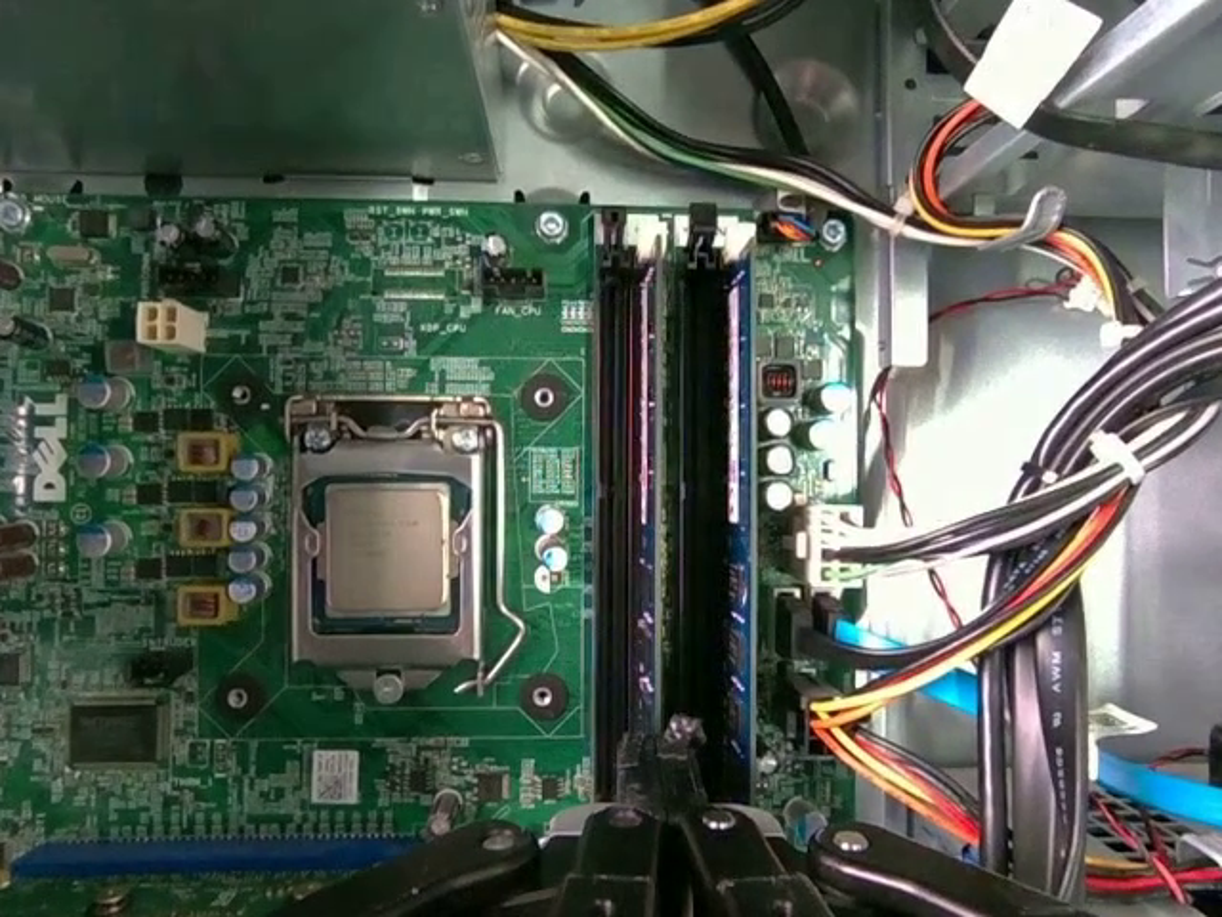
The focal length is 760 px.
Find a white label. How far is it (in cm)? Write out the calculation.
Position in the image: (337, 768)
Edge pixels: (335, 751), (335, 803)
Size in the image = 803 - 751 = 52 px
Physical size: about 1.3 cm
Depth = focal length * physical size / size in the image = 760 * 1.3 / 52 = 19.0 cm
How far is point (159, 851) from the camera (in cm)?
18.0
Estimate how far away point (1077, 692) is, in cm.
13.9
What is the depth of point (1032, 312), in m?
0.214
